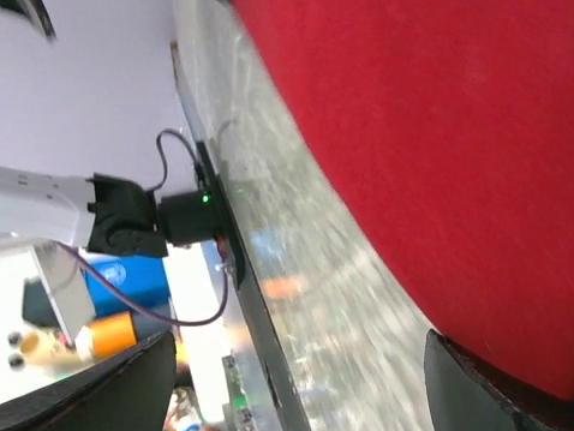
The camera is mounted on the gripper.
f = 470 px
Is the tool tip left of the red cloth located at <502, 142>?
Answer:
Yes
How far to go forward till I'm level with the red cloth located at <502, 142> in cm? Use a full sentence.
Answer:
The approach depth from the fingertips to the red cloth located at <502, 142> is about 0.6 cm.
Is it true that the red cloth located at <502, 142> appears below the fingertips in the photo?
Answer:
No.
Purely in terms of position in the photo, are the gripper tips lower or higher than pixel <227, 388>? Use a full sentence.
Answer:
In the photo, the gripper tips appear higher than pixel <227, 388>.
